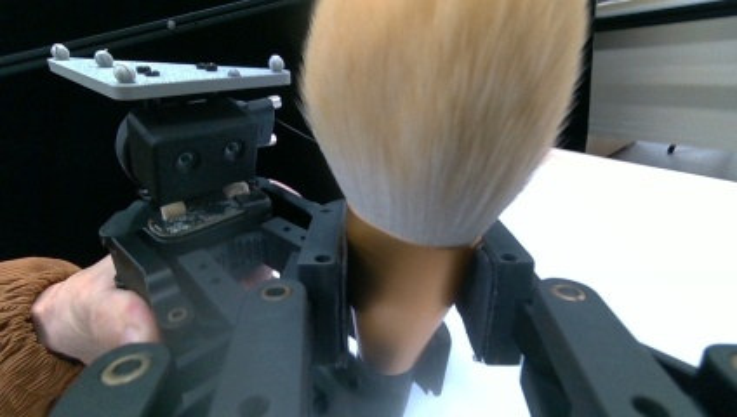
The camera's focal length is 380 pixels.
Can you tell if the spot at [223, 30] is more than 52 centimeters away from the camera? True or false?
True
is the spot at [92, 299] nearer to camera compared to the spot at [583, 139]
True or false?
True
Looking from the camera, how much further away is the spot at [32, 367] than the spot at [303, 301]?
Looks like 11.7 centimeters.
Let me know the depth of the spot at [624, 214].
About 34.5 centimeters.
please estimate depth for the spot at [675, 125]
126.3 centimeters from the camera.
